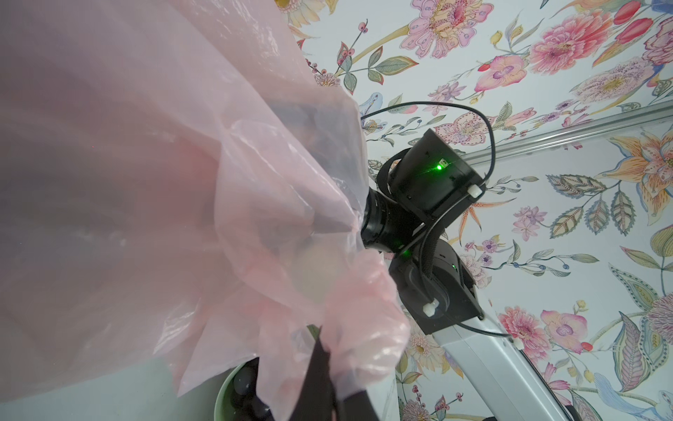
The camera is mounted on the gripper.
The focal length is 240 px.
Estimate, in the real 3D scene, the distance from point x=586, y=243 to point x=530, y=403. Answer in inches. The distance is about 24.3in.
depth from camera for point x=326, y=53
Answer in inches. The camera is 17.4in from point x=326, y=53.
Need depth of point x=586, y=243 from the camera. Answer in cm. Maybe 61.1cm.
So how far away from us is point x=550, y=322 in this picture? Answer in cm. Close to 61.0cm.
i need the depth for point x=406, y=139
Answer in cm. I'd say 71.3cm.
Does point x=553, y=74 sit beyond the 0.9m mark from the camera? no
